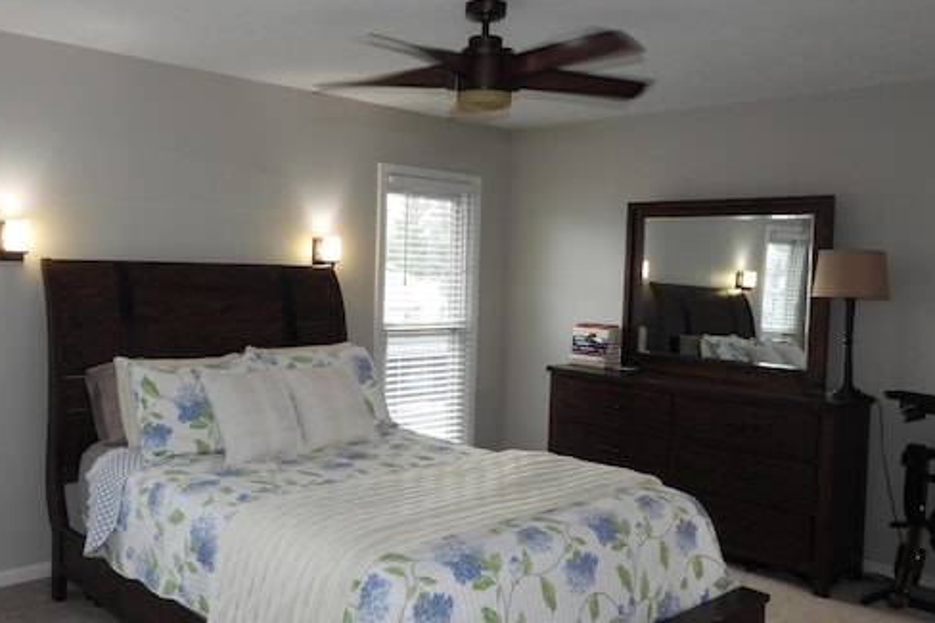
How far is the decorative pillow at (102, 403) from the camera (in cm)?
405.9
